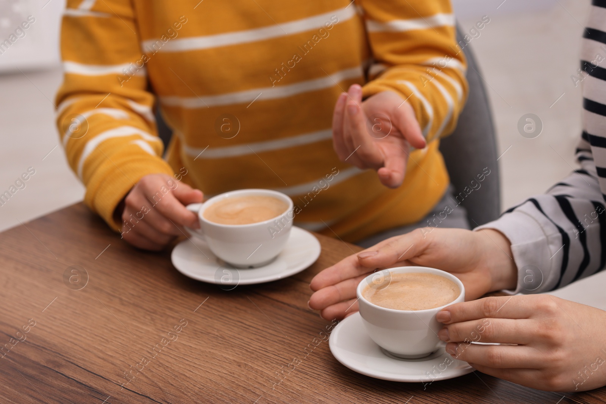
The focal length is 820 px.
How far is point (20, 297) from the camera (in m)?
0.83
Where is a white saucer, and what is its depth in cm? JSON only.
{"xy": [233, 276], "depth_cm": 83.6}
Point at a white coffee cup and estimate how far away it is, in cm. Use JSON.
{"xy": [246, 235], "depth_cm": 82.8}
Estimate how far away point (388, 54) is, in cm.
100.7
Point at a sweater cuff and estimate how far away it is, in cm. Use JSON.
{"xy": [121, 184], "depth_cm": 92.3}
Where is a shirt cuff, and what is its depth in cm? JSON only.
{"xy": [527, 251], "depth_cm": 79.8}
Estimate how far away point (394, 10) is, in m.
0.98
